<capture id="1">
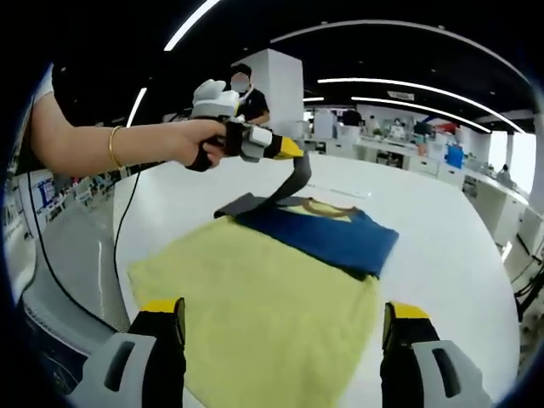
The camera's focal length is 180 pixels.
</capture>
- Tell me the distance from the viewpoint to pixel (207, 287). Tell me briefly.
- Somewhere near 22.3 centimeters.
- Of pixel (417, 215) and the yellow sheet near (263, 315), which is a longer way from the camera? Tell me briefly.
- It's pixel (417, 215).
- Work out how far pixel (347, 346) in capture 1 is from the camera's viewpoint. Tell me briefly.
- The camera is 14.0 centimeters from pixel (347, 346) in capture 1.
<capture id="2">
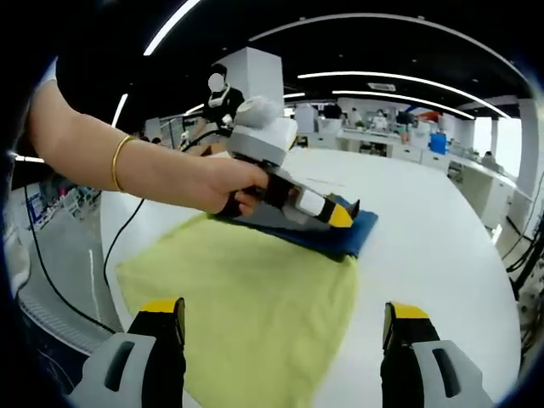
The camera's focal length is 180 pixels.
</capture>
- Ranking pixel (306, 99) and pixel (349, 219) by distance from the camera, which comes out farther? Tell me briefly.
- The more distant is pixel (306, 99).
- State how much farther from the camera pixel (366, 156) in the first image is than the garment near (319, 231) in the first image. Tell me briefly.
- Estimated 239.6 centimeters.
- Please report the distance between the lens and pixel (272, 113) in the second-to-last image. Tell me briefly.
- About 265.6 centimeters.
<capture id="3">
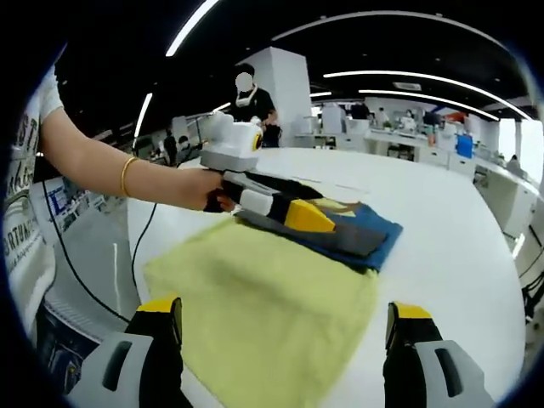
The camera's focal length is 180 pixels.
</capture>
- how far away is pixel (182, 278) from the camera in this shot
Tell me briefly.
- 26.0 centimeters or so.
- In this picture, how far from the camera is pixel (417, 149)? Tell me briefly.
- Pixel (417, 149) sits about 159.3 centimeters away.
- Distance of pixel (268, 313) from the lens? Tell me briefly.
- I'd estimate 19.7 centimeters.
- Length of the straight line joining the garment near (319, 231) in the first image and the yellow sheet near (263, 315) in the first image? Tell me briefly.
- About 18.5 centimeters apart.
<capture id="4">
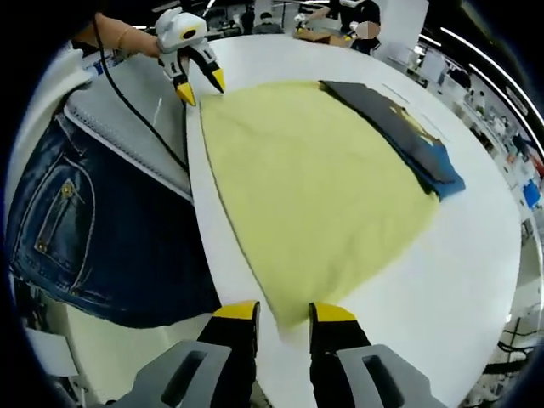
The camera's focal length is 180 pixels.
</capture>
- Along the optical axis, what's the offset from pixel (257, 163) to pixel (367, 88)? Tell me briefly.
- Looks like 12.8 centimeters.
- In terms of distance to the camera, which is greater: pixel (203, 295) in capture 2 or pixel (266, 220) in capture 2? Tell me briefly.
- Looks like pixel (266, 220) in capture 2.
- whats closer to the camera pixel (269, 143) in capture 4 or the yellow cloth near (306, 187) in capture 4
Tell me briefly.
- I'd say the yellow cloth near (306, 187) in capture 4.
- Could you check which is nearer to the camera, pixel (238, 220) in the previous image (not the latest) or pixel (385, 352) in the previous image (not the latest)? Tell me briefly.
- I'd say pixel (385, 352) in the previous image (not the latest).
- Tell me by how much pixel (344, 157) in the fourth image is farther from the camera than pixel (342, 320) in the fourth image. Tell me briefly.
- It's 11.3 centimeters farther away.
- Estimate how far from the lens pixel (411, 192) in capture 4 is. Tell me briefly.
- 17.9 centimeters from the camera.
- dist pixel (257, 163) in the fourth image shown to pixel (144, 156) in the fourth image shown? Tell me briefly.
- Around 12.0 centimeters, point to point.
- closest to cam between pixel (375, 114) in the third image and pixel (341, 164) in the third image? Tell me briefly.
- Pixel (341, 164) in the third image is nearer the lens.
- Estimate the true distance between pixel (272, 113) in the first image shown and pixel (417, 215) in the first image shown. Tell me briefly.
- approx 293.9 centimeters
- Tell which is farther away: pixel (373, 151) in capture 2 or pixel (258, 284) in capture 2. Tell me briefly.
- pixel (373, 151) in capture 2
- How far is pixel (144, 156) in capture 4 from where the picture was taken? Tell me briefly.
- 12.7 centimeters, roughly.
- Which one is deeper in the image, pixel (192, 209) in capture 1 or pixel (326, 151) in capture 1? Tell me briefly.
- Pixel (326, 151) in capture 1.
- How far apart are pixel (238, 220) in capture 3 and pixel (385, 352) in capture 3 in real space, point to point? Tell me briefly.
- The distance is about 36.9 centimeters.
